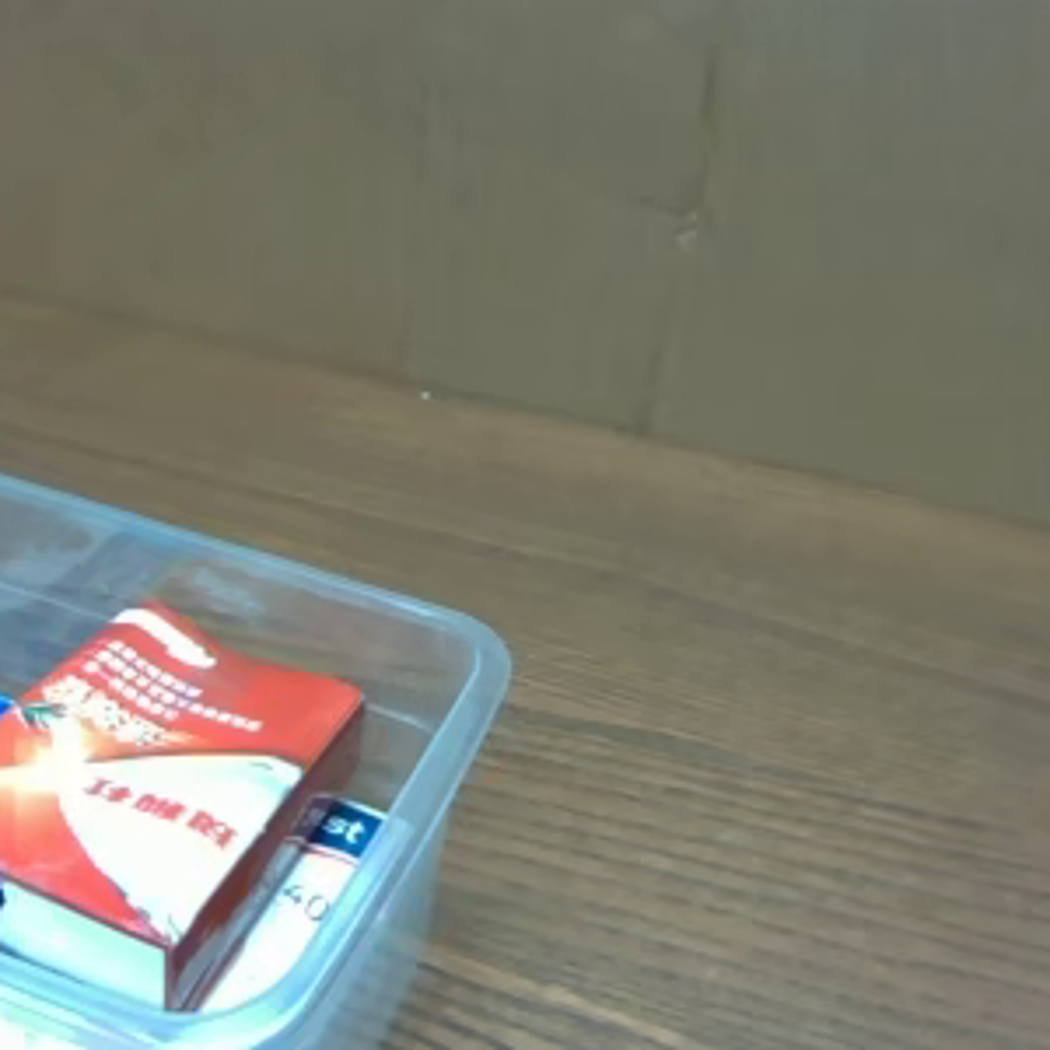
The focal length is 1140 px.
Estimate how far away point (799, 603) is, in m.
0.502
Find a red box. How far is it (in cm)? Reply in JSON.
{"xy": [145, 778], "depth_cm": 25.2}
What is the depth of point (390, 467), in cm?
57.5
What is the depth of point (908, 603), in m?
0.513
